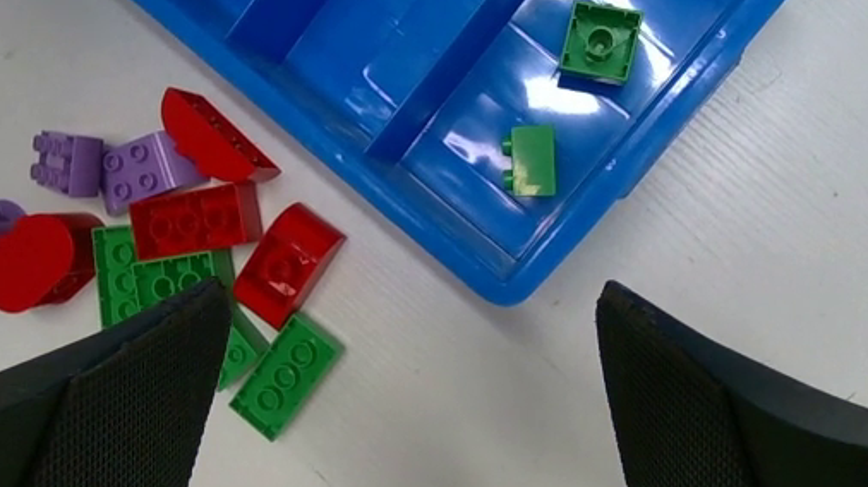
**Question:** Please determine whether the green brick at (270, 400) is within 0.41 m of the gripper's fingertips in straight-line distance.
**Answer:** Yep

**Question:** Please indicate whether the small purple brick at (143, 168) is to the right or left of the gripper jaws in the image.
**Answer:** left

**Question:** Say whether the green brick at (270, 400) appears up or down from the small purple brick at (143, 168) in the image.
**Answer:** down

